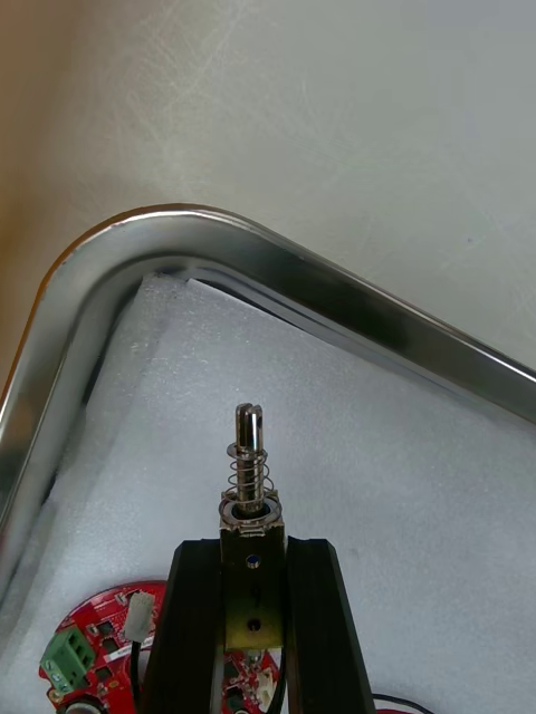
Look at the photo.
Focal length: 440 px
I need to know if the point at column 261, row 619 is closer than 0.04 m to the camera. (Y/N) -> N.
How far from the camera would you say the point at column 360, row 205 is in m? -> 0.127 m.
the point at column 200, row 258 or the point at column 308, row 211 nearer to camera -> The point at column 200, row 258.
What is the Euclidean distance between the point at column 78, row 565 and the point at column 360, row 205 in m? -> 0.160 m.
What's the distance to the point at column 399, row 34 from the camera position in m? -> 0.114 m.
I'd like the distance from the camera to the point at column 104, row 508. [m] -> 0.154 m.
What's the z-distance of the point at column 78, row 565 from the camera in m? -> 0.162 m.
